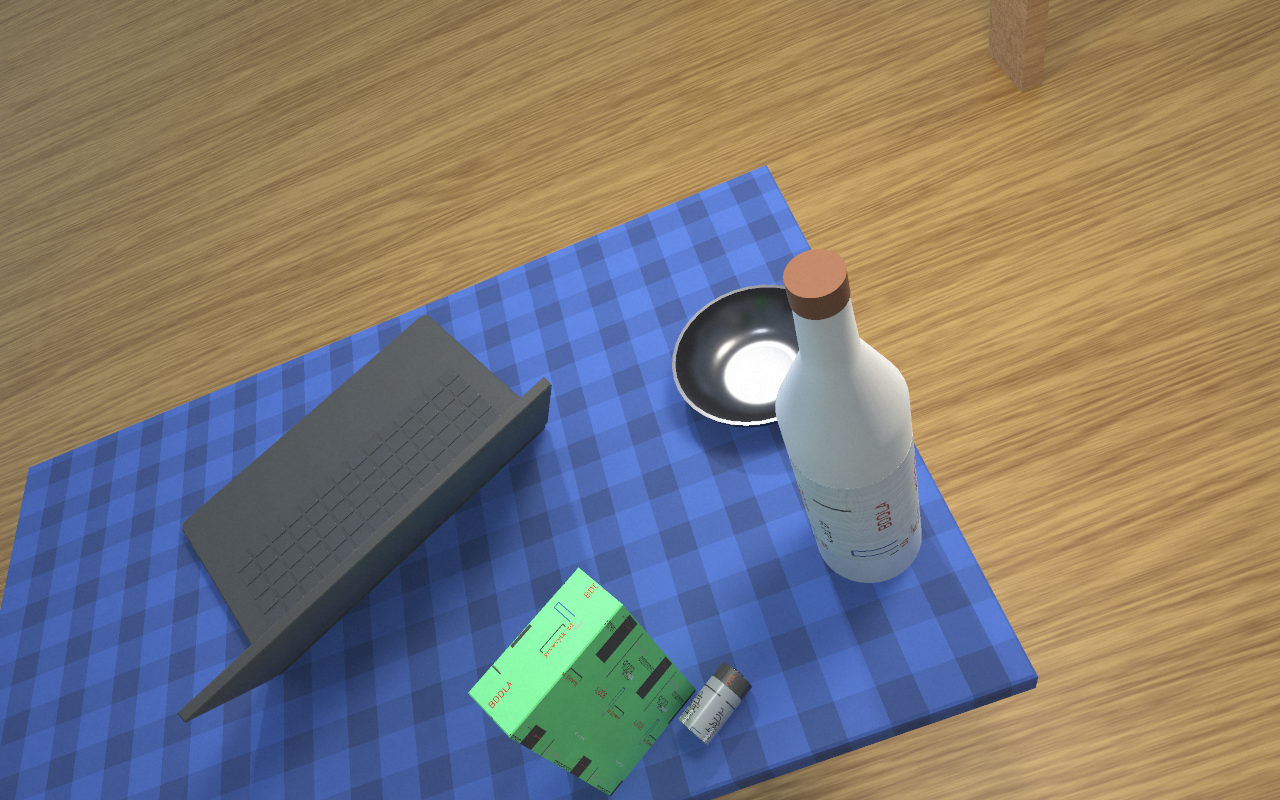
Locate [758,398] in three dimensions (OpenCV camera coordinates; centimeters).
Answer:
(9.9, -0.1, 75.6)

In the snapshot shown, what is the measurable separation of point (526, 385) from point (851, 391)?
0.426 metres

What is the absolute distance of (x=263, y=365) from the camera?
79.78 inches

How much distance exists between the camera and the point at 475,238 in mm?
2050

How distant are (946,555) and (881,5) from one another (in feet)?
5.875

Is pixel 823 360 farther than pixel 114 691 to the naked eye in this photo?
No

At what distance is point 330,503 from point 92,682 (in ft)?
0.855

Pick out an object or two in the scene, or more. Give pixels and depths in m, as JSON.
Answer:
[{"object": "bottle", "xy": [847, 430], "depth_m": 0.489}, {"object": "laptop", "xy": [352, 495], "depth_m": 0.815}]

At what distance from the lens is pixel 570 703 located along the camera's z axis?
51.4cm

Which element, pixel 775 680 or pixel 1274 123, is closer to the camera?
pixel 775 680

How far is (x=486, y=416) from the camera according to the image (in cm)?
82.0

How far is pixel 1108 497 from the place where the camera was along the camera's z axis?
1.328m

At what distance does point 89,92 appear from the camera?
301.7 centimetres

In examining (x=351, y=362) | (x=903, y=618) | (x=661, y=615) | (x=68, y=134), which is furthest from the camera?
(x=68, y=134)

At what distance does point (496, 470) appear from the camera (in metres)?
0.793

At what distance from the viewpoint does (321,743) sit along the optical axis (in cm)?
70.6

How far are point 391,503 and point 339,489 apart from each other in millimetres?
62

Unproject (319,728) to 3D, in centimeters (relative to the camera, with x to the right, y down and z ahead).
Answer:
(-25.4, 26.0, 71.4)
